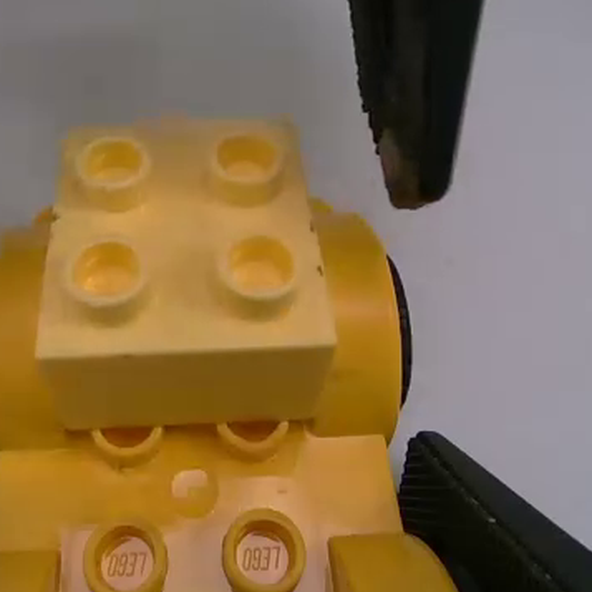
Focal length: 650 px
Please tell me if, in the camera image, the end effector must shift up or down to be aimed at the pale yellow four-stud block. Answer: up
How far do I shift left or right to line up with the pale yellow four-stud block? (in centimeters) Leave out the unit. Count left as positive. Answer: 0.2
